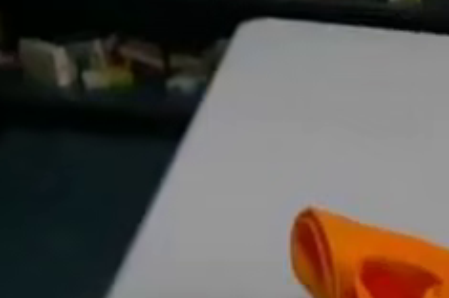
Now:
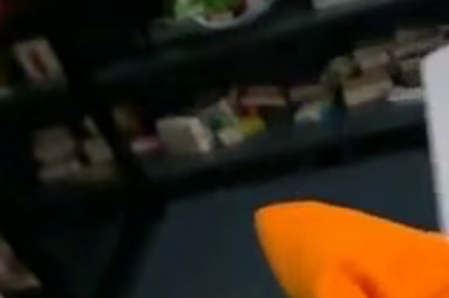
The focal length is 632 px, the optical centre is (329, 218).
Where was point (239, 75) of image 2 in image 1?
[124, 25]
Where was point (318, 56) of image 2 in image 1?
[207, 31]
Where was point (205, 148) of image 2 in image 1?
[64, 82]
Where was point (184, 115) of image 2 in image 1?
[51, 42]
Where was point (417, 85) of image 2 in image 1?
hidden
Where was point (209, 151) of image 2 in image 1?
[67, 87]
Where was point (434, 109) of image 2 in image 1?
[232, 67]
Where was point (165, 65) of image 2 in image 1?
out of view
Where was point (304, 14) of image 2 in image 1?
out of view
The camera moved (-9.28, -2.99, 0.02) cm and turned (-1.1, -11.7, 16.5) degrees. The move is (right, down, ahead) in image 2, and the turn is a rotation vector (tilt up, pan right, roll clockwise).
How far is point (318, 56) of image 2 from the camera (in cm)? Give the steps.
In image 1: (207, 31)
Lens distortion: small
Without the rotation = (207, 31) rotated by (1.1, 11.7, -16.5) degrees = (287, 46)
Parallax in x = 287 - 318 = -31 px
Pixels from centre = 287 - 329 = -42 px
Depth = (focal length × move right - pixels from centre × move ahead) / parallax = (632 × (-9.28) - (-42) × 0.02) / (-31) = (-5864.96 - (-0.84)) / (-31) = -5864.12 / (-31) = 189.2 cm
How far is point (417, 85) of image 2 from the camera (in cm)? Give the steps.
In image 1: hidden, so can't triangulate
Estimated depth ≈ 178.9 cm
